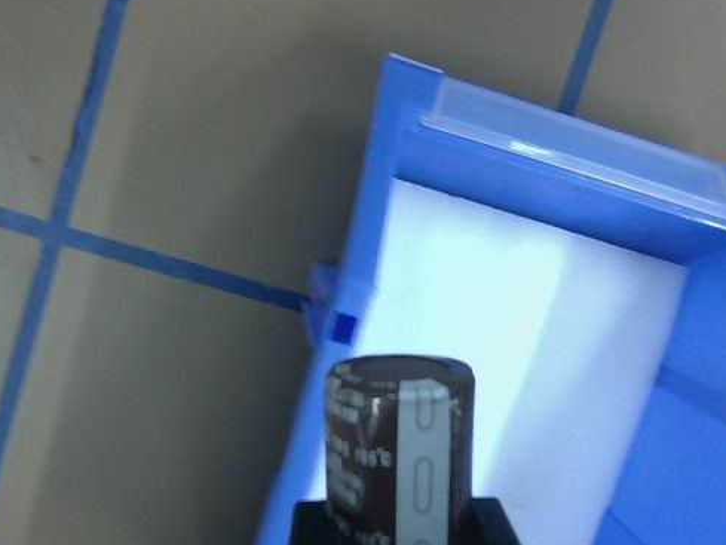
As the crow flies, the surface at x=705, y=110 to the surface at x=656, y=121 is 3 centimetres.
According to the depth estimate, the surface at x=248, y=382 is 37 centimetres from the camera.
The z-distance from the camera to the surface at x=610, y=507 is 40 centimetres.
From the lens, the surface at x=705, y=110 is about 38 centimetres away.
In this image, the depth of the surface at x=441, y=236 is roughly 37 centimetres.
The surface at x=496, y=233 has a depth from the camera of 37 centimetres.
